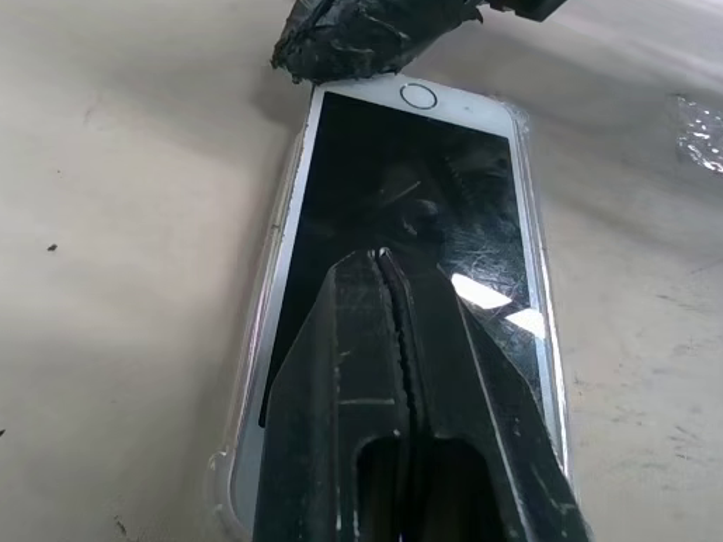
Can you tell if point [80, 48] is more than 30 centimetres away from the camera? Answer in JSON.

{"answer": false}

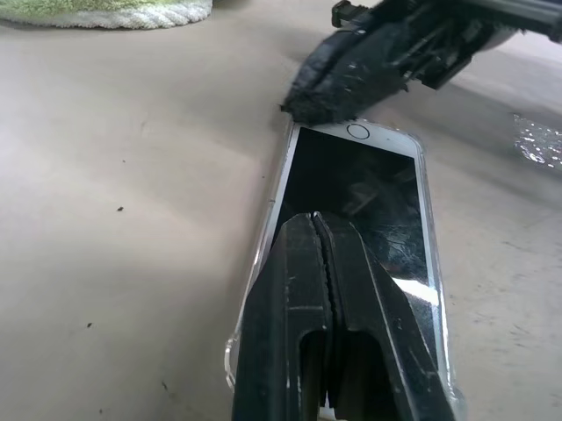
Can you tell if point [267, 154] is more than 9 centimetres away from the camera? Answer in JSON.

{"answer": true}

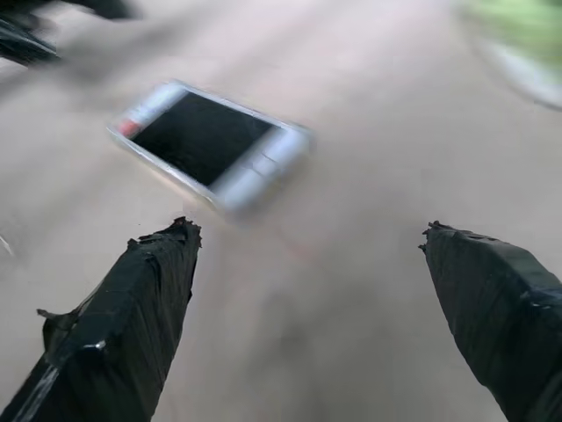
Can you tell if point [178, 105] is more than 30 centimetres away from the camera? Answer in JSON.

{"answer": false}

